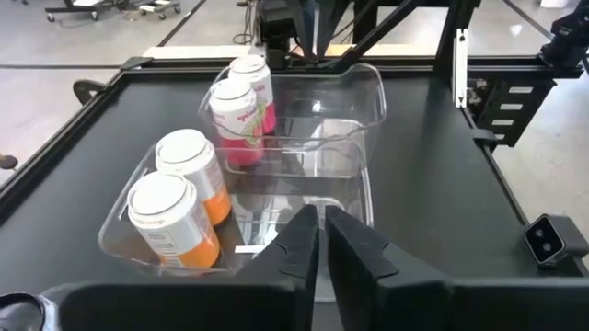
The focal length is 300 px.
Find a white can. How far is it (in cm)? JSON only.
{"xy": [168, 217], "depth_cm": 27.8}
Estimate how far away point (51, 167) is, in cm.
52.2
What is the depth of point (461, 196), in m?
0.450
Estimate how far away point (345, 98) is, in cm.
58.8
